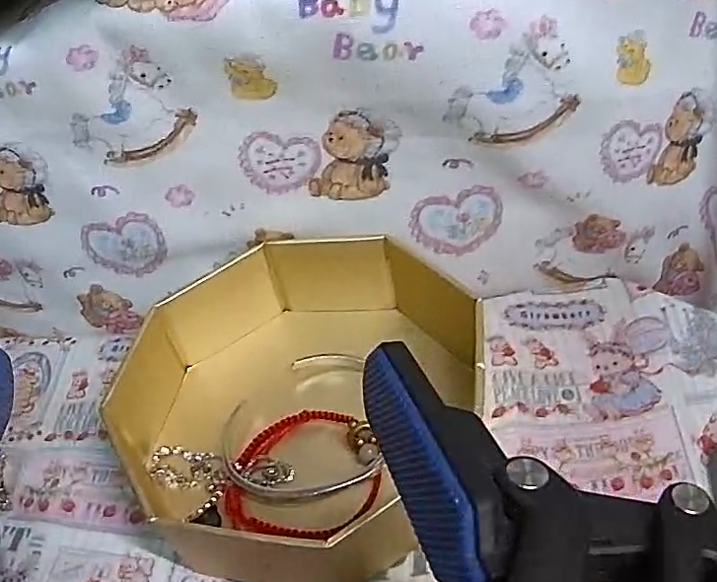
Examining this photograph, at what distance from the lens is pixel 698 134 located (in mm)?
206

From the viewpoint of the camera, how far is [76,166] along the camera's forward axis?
205 millimetres

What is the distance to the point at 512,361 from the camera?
0.22 metres

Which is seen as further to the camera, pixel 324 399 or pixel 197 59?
pixel 324 399

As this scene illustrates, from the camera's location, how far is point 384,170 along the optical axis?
214 millimetres

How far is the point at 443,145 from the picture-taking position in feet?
0.68

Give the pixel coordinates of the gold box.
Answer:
(427, 306)

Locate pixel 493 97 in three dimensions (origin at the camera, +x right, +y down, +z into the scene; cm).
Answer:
(4.6, -6.0, 18.6)

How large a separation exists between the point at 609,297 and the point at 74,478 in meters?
0.23

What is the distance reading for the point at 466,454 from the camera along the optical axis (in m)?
0.09

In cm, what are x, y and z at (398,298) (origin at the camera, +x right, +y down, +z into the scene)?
(1.6, 0.3, 24.3)

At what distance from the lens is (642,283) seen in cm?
25.3

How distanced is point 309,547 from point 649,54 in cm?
18.2

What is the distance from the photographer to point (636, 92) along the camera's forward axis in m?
0.19

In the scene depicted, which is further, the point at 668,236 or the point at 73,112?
the point at 668,236

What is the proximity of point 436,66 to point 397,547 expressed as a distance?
0.468ft

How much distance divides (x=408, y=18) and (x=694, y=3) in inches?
4.18

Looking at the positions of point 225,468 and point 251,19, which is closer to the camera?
point 251,19
